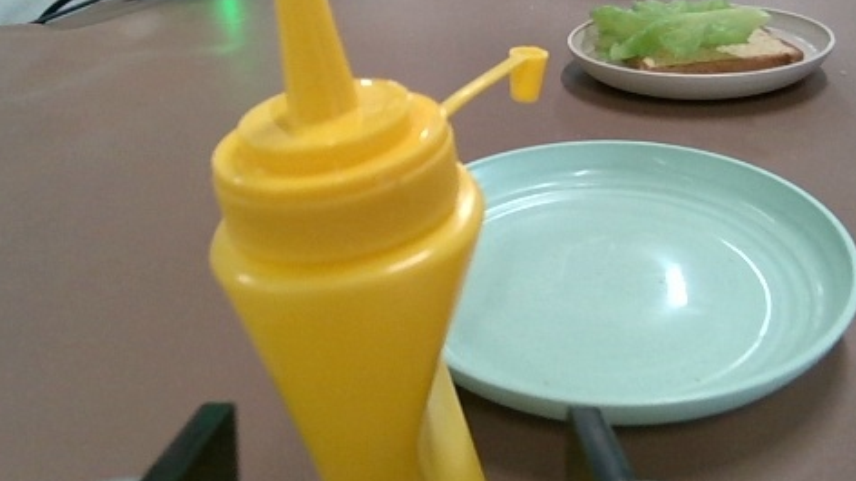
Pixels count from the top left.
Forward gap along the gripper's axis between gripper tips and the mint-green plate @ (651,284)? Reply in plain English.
13.7 cm from the fingertips.
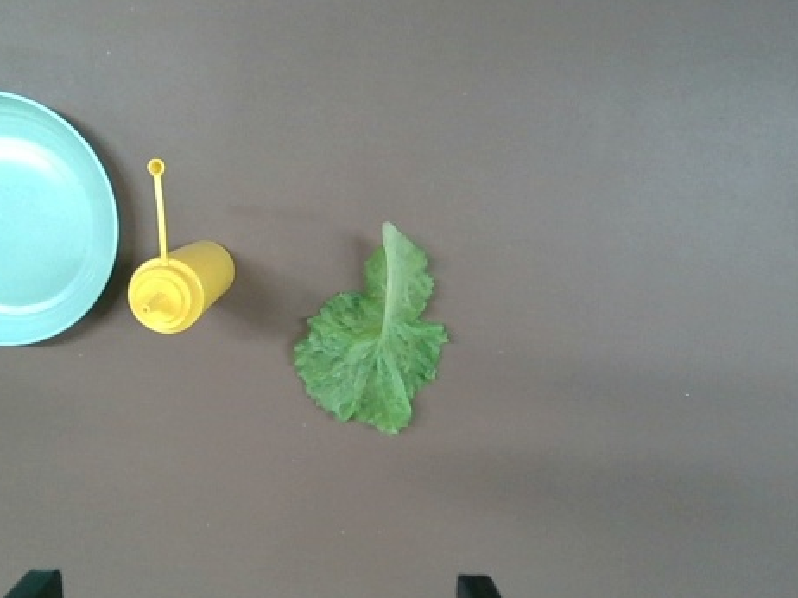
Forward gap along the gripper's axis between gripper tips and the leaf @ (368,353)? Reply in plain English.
38.1 cm from the fingertips.
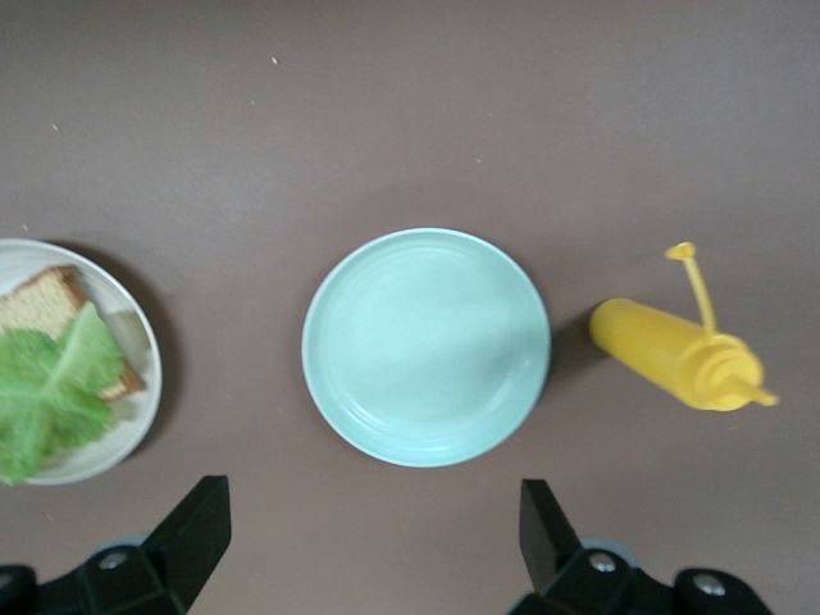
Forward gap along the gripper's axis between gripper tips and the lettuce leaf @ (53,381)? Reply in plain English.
20.6 cm from the fingertips.
